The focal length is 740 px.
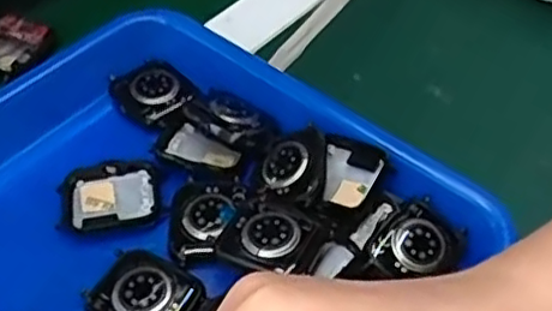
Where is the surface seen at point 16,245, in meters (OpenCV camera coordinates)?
(-0.115, 0.040, 0.346)

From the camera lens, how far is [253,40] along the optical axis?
476 millimetres

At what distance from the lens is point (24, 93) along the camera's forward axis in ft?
1.315

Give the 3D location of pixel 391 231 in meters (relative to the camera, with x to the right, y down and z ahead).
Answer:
(0.052, 0.034, 0.326)

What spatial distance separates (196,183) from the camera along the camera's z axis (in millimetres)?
358

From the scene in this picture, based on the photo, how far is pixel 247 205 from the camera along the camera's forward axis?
13.23 inches

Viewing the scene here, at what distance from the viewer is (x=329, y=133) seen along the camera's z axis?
364mm

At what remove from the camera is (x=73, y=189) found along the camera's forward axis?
36.0 cm

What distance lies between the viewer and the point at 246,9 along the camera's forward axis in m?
0.479

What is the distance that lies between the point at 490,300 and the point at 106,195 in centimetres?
21.9

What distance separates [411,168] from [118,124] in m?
0.155

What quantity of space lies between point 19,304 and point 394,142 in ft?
0.596

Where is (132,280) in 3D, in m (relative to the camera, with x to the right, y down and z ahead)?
(-0.059, 0.053, 0.320)

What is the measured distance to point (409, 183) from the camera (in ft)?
1.129

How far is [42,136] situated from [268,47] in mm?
152

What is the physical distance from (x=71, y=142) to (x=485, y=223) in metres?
0.213

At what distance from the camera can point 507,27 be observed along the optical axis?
47.7cm

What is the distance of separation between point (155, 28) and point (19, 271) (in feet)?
0.491
